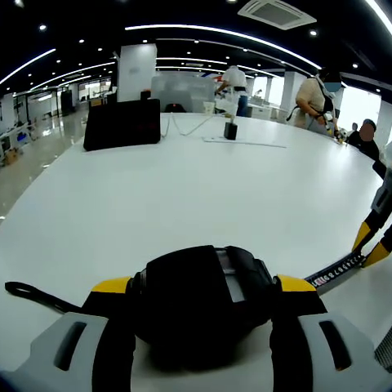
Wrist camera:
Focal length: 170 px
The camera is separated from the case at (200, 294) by 0.065 m.
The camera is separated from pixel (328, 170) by 0.434 m.
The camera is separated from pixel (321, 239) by 0.201 m.
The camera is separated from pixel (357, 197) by 0.311 m.
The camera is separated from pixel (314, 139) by 0.885 m.
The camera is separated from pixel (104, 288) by 0.078 m.
